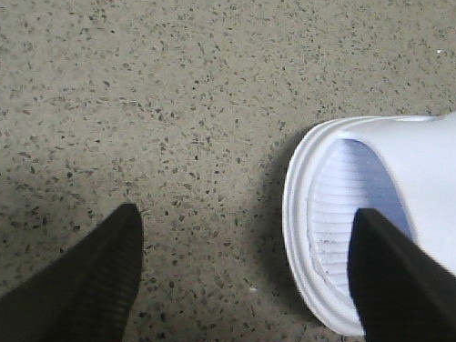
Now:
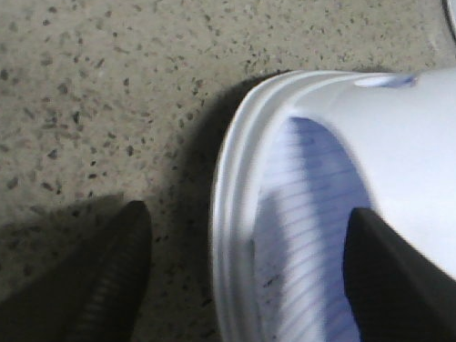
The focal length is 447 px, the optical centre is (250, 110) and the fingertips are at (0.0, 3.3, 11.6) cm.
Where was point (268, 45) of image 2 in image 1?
[335, 100]
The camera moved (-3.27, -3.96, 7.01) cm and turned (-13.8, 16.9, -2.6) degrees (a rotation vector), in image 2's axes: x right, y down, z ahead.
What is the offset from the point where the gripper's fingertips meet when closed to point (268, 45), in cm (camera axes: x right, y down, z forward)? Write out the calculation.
Match in image 1: (335, 100)
Lens distortion: small
Without the rotation = (335, 100) rotated by (13.8, -16.9, 2.6) degrees = (205, -9)
Disparity in x = 205 − 268 = -63 px
Pixels from centre = 205 − 250 = -45 px
Depth = (focal length × move right − pixels from centre × move ahead) / disparity = (447 × (-3.27) − (-45) × 7.01) / (-63) = (-1461.69 − (-315.45)) / (-63) = -1146.24 / (-63) = 18.2 cm
Right of the camera = (x − centre x) × depth / focal length = (268 − 250) × 18.2 / 447 = 0.7 cm
Down from the camera = (y − centre y) × depth / focal length = (45 − 110) × 18.2 / 447 = -2.6 cm
From the fingertips = (right, down, depth) − fingertips = (0.7, -2.6, 18.2) − (0.0, 3.3, 11.6) = (0.7, -5.9, 6.6) cm
Is that point where the fingertips would close? no
